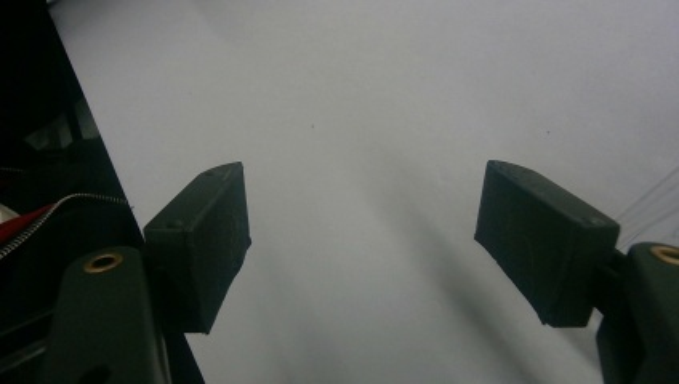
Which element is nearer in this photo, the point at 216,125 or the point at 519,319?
the point at 519,319

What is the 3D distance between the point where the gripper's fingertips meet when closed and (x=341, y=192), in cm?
5.5

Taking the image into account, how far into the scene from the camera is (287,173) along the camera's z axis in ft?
0.59

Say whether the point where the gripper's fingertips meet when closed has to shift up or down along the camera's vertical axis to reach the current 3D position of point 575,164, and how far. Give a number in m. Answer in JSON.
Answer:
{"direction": "up", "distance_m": 0.020}

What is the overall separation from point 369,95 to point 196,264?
136 millimetres

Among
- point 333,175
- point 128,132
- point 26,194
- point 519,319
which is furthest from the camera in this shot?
point 26,194

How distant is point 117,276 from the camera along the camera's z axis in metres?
0.07

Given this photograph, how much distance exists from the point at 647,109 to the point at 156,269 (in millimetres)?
180

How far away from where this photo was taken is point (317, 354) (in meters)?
0.14

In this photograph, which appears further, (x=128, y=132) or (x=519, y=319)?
(x=128, y=132)

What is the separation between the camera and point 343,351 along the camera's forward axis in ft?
0.46

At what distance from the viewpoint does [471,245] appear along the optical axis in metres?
0.14

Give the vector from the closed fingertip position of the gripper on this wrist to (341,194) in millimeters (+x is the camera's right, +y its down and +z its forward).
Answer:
(-7, -8, 53)

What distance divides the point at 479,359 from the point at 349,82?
14.3 centimetres

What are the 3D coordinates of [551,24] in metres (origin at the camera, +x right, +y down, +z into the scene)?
(0.102, -0.080, 0.164)

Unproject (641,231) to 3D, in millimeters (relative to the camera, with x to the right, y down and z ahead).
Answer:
(107, 14, 122)

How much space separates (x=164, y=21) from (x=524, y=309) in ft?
1.00

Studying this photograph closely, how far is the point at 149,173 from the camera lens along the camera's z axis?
211mm

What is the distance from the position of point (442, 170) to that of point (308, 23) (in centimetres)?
13.2

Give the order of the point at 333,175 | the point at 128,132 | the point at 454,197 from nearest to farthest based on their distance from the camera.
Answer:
the point at 454,197
the point at 333,175
the point at 128,132

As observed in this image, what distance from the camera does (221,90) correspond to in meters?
0.22

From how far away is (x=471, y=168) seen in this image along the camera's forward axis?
0.15 m

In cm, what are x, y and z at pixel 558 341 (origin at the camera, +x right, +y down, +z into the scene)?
(7.6, 5.1, 11.8)

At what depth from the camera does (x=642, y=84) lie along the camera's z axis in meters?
0.14

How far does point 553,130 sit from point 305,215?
0.12m

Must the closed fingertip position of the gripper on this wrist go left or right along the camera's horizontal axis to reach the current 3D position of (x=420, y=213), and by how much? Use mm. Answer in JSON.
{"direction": "right", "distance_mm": 27}
